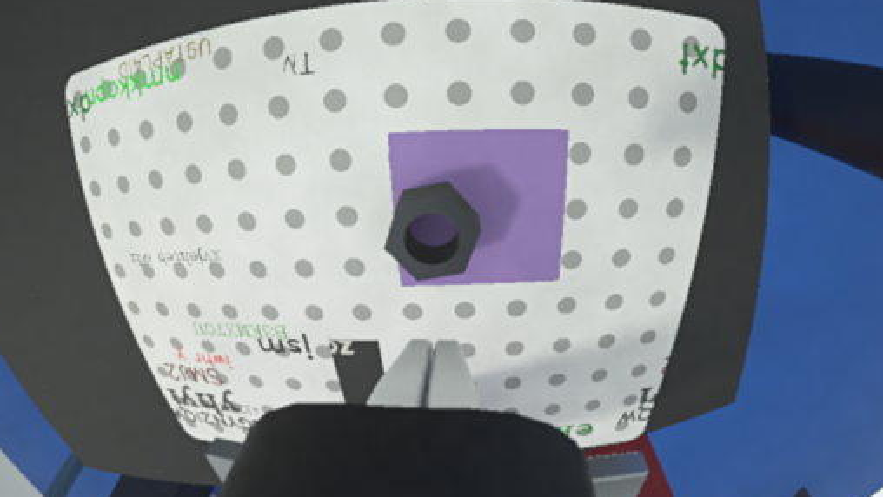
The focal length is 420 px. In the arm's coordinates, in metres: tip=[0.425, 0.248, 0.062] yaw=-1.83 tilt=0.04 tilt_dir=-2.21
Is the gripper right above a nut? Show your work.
Nut: pixel (431, 256)
Where the gripper would land: (441, 220)
Gap right in the picture ≈ -0.004 m
Gap up in the picture ≈ -0.013 m
Picture right, in the arm's axes = (cos(yaw), sin(yaw)) = (cos(-1.83), sin(-1.83)) = (-0.256, -0.967)
Picture up, in the arm's axes = (-sin(yaw), cos(yaw)) = (0.967, -0.256)
Move = gap right · picture right + gap up · picture up = -0.004 · (-0.256, -0.967) + (-0.013) · (0.967, -0.256) = (-0.012, 0.007) m
Target = tip + move = (0.425, 0.248) + (-0.012, 0.007) = (0.413, 0.255) m
Length of the move = √((-0.012)² + 0.007²) = 0.014 m
Lined up (within 0.02 m)? 0.014 < 0.02, so yes
